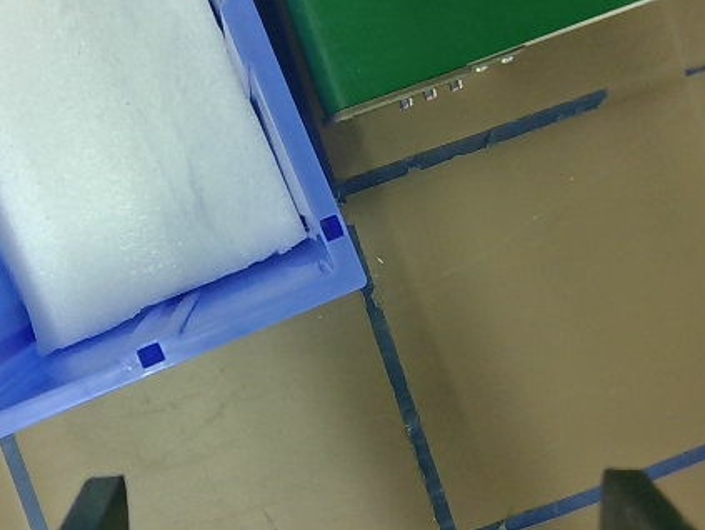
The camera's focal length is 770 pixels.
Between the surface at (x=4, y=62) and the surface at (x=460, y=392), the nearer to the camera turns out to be the surface at (x=4, y=62).
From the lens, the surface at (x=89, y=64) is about 41 cm away.
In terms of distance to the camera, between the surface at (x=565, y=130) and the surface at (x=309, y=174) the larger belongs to the surface at (x=565, y=130).
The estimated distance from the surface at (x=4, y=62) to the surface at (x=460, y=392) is 33 cm.
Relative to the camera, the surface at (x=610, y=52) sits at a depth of 49 cm.
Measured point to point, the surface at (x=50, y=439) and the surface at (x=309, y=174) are 26 cm apart.
